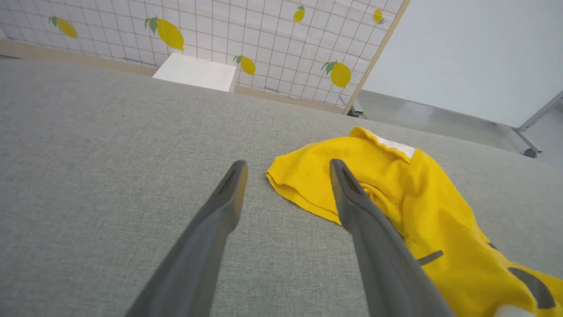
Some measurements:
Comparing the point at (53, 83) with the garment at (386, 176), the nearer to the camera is the garment at (386, 176).
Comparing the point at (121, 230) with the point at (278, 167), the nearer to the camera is the point at (121, 230).
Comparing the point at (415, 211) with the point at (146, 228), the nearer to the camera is the point at (146, 228).
